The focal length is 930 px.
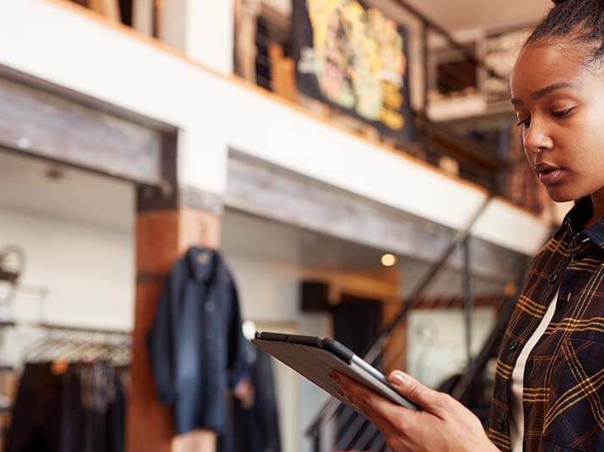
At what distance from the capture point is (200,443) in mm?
4073

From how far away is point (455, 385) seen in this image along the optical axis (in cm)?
445

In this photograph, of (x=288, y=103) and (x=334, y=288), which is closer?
(x=288, y=103)

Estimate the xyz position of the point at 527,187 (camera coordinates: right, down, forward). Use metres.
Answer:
(2.03, -0.35, 8.35)

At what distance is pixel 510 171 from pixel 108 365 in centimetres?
440

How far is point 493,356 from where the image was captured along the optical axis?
19.5 feet

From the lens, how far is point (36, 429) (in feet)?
19.1

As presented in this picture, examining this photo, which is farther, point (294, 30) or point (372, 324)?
point (372, 324)

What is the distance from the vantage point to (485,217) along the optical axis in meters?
7.04

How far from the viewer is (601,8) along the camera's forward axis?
1.03 m

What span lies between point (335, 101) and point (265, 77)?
8.90 feet

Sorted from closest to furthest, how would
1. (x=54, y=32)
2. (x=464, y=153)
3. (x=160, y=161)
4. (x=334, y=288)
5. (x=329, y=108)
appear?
(x=54, y=32) < (x=160, y=161) < (x=329, y=108) < (x=464, y=153) < (x=334, y=288)

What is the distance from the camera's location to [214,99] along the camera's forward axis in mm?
4313

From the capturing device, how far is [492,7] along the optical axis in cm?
977

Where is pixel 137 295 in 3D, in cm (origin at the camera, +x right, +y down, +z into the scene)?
(-72, 30, 410)

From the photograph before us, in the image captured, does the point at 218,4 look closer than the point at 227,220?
Yes

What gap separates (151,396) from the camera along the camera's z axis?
4.00 meters

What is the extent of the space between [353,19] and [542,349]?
4559mm

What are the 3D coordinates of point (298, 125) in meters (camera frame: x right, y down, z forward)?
(-0.02, -0.52, 4.89)

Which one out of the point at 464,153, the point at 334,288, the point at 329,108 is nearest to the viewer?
the point at 329,108

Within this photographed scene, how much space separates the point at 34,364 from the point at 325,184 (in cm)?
219

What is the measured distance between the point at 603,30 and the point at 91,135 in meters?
3.05

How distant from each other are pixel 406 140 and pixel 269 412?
3.09m
